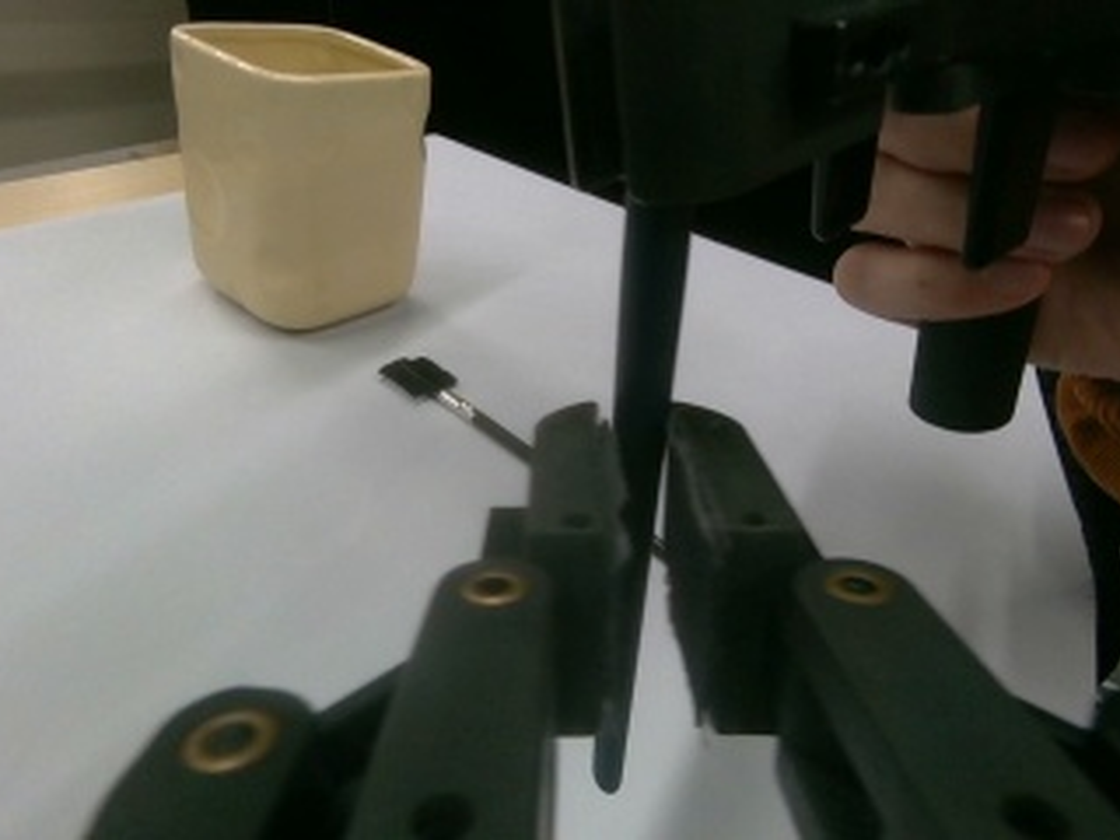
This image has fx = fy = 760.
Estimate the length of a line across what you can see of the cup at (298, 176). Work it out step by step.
Real size ≈ 9.6 cm
Edge pixels: (187, 176), (421, 176)
Apparent size = 421 - 187 = 234 px
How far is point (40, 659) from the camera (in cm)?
19.4
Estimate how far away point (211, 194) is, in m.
0.311
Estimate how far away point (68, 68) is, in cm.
136.4
